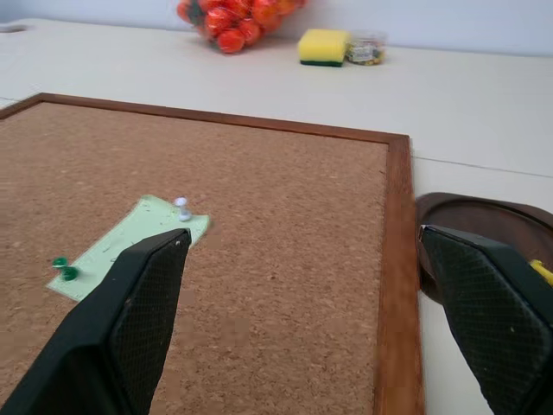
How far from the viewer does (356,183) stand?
233mm

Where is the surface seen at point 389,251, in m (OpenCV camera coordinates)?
(0.062, 0.023, 0.179)

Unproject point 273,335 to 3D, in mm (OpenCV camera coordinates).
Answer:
(1, 53, 143)

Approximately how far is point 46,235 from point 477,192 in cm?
28.4

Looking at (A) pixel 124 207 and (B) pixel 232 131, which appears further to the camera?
(B) pixel 232 131

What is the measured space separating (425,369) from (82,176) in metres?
0.241

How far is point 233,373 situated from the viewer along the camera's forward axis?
0.130m

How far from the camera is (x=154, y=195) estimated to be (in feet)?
0.730

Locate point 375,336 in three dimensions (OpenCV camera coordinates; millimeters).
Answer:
(44, 54, 141)

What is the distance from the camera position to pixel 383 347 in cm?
13.5

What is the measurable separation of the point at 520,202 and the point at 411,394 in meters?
0.182

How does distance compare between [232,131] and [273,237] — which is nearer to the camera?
[273,237]

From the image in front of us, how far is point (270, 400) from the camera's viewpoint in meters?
0.122

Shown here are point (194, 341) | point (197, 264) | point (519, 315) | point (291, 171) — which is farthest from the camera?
point (291, 171)

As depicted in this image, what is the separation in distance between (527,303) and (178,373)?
0.117m

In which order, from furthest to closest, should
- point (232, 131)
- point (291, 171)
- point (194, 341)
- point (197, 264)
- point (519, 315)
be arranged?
point (232, 131)
point (291, 171)
point (197, 264)
point (194, 341)
point (519, 315)

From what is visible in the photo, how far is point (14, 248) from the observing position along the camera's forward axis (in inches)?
7.29

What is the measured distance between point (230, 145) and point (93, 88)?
0.832 ft

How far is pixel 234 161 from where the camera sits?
0.842 ft

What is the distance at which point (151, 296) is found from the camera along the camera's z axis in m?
0.073

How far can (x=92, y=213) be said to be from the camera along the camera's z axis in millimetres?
208

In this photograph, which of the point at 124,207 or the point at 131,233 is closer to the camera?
the point at 131,233

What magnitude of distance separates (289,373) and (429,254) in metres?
0.071
